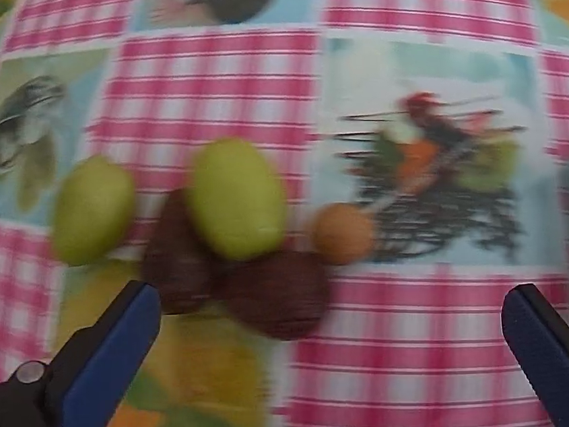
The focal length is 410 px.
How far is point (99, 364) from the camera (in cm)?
7.1
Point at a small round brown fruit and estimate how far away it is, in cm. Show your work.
Position in the image: (341, 234)
Opposite edges: (310, 234), (374, 234)
Span in the image = 374 - 310 = 64 px
Physical span ≈ 2.4 cm
Depth = focal length × physical span / span in the image = 410 × 2.4 / 64 = 15.4 cm
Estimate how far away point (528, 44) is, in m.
0.203
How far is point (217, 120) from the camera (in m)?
0.197
